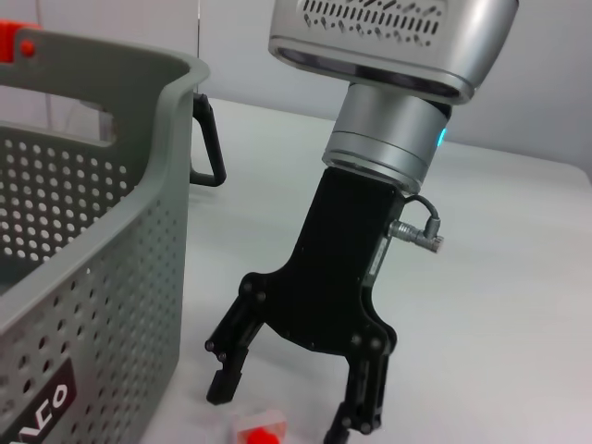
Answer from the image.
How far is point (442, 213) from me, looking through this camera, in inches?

approximately 24.4 inches

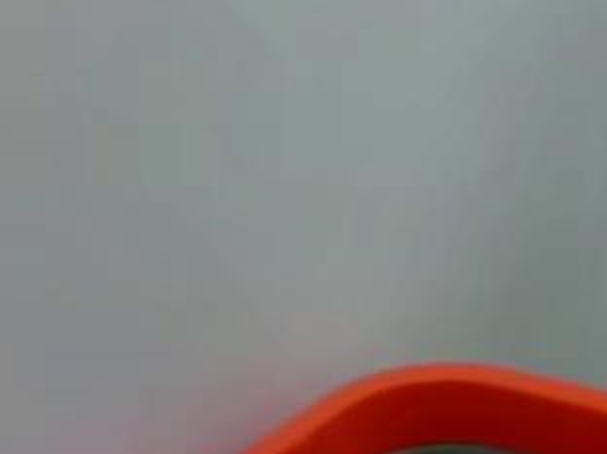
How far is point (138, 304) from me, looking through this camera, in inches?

approximately 11.9 inches

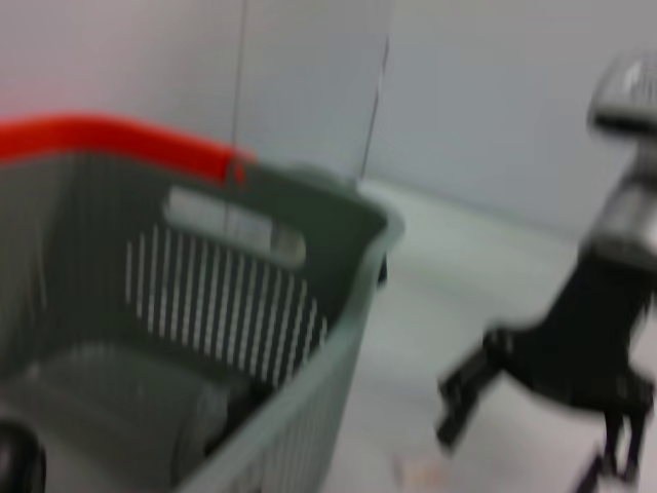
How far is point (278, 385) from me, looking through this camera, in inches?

approximately 17.5 inches

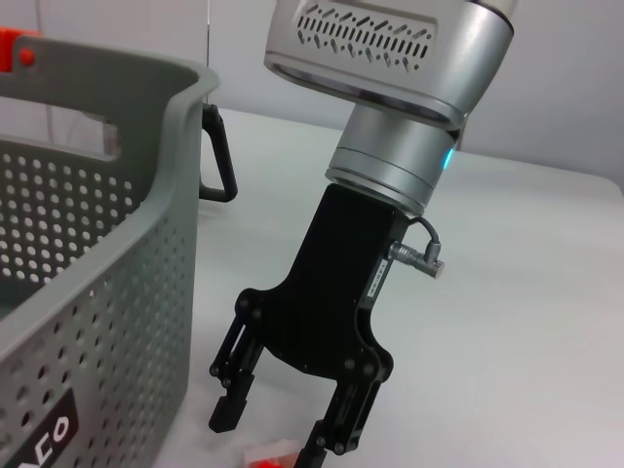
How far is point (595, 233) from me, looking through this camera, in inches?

approximately 25.3 inches

